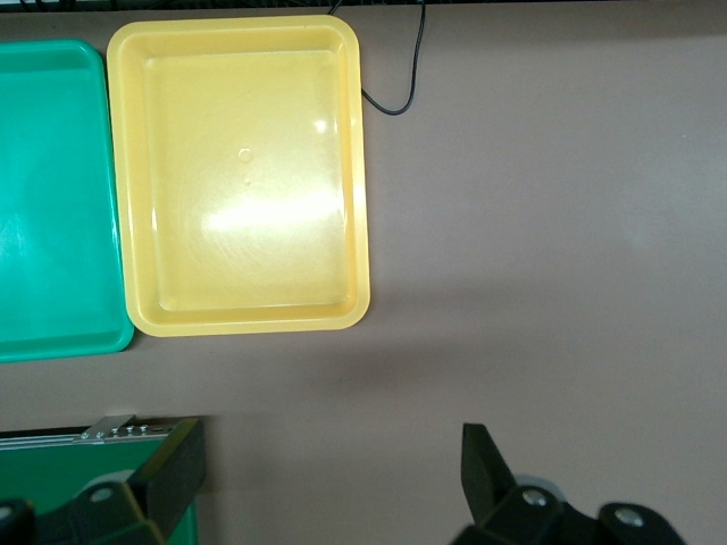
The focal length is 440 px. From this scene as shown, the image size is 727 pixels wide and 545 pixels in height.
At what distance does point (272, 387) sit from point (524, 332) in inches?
11.92

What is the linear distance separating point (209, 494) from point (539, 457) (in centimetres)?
39.7

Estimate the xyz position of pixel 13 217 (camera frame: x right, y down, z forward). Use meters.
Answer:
(-0.396, -0.064, 0.488)

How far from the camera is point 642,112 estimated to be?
1.658 ft

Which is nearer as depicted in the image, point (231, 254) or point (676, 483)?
point (231, 254)

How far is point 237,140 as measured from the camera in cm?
49.0

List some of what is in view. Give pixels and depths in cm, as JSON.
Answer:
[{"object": "green tray", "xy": [50, 193], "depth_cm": 48.8}, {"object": "yellow tray", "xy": [245, 172], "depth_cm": 49.3}]

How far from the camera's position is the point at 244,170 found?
1.616 feet

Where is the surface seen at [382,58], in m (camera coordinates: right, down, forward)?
(0.018, -0.243, 0.491)

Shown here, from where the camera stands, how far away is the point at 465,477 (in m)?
0.143

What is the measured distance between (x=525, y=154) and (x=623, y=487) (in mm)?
422

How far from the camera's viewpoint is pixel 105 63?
18.94 inches

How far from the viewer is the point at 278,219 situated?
49.8cm

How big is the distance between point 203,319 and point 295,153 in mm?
211

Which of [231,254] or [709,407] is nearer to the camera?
[231,254]

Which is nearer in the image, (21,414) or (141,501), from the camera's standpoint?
(141,501)

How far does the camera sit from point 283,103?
489 millimetres

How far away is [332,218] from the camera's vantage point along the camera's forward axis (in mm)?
499
